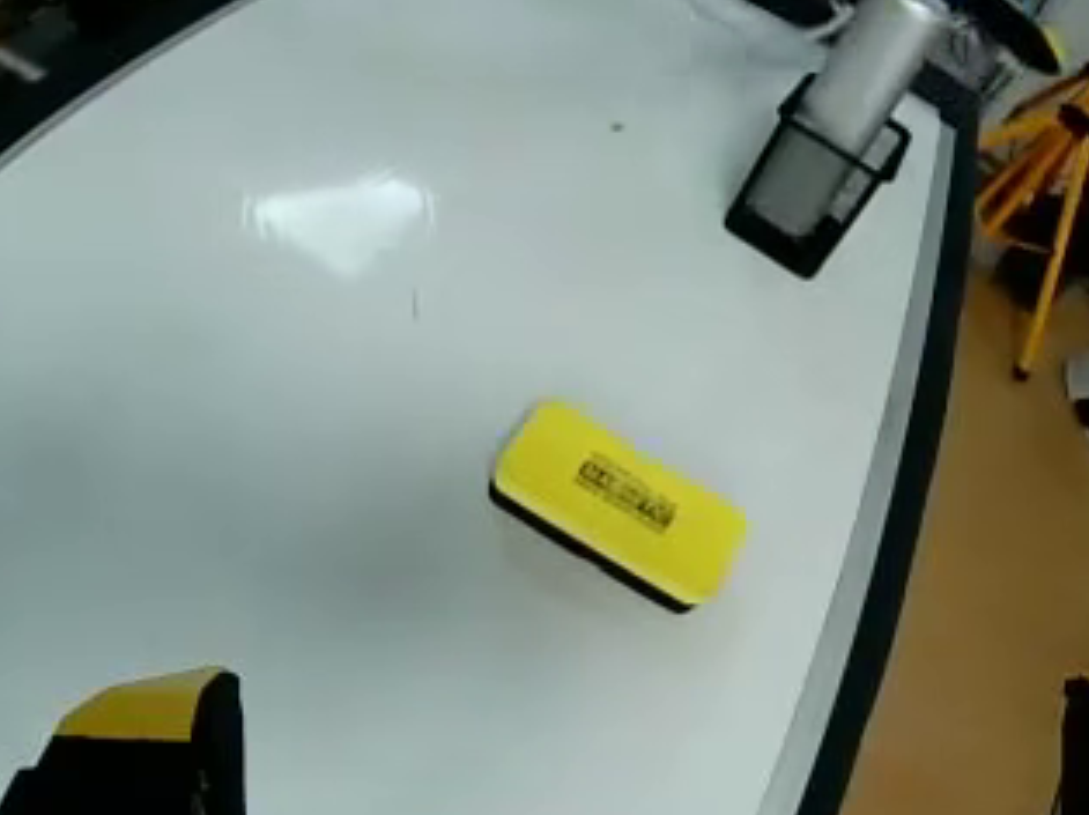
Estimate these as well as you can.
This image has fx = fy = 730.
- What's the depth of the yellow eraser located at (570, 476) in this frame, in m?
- Around 0.312 m.
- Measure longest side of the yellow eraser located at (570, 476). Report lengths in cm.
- Around 11.0 cm.
